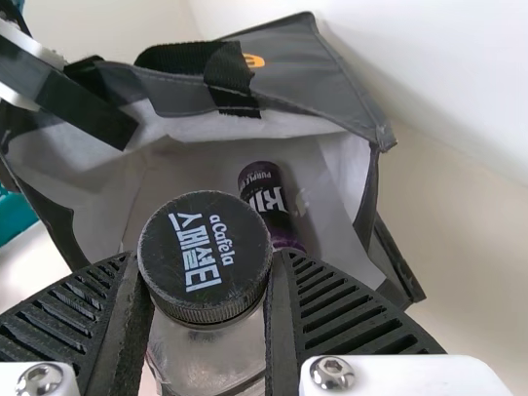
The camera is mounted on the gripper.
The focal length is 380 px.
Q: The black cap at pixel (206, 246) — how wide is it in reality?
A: 36 millimetres
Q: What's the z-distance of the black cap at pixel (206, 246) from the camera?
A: 107 millimetres
